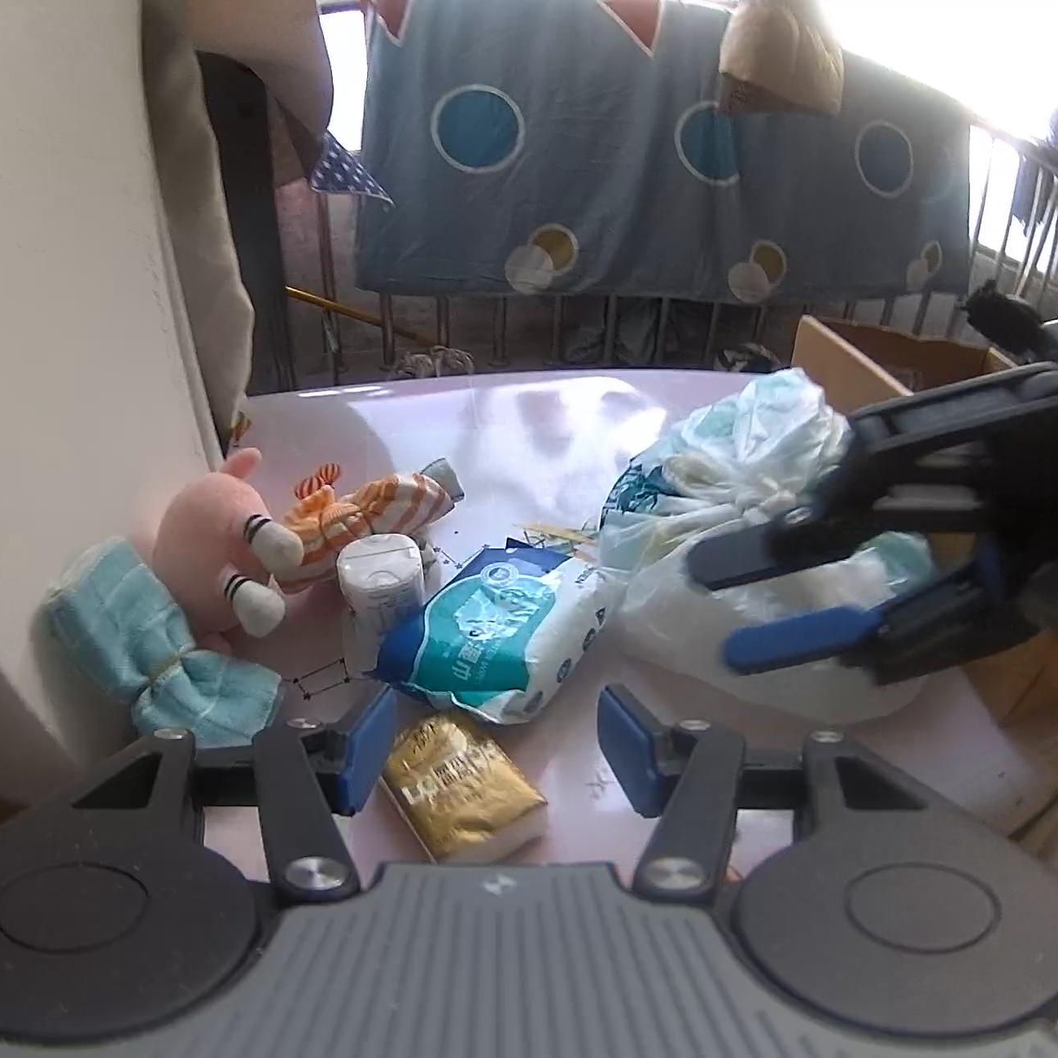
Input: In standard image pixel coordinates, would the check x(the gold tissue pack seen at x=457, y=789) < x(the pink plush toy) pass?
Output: no
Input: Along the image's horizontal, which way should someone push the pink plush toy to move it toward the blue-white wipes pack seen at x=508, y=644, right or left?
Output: right
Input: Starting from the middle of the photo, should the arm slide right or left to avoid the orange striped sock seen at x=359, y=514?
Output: right
